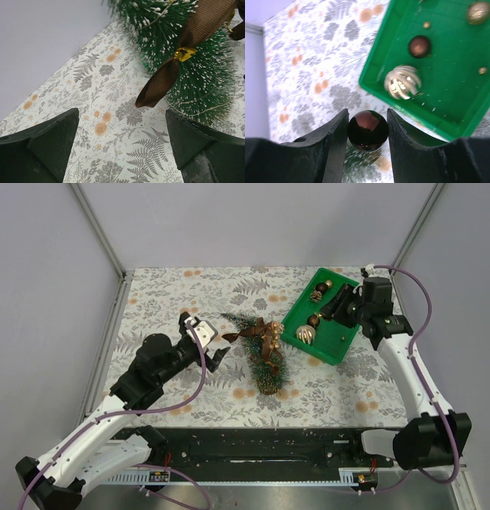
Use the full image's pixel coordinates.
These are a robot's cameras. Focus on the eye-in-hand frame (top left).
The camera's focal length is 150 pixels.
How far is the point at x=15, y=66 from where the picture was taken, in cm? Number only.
54.0
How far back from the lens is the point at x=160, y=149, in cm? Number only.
37.5
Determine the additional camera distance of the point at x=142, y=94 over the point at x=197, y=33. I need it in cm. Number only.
3.1
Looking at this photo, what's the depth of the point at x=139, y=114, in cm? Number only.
44.1
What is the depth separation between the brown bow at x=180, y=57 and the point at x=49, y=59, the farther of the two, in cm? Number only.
50.8
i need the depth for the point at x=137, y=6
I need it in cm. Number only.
7.7
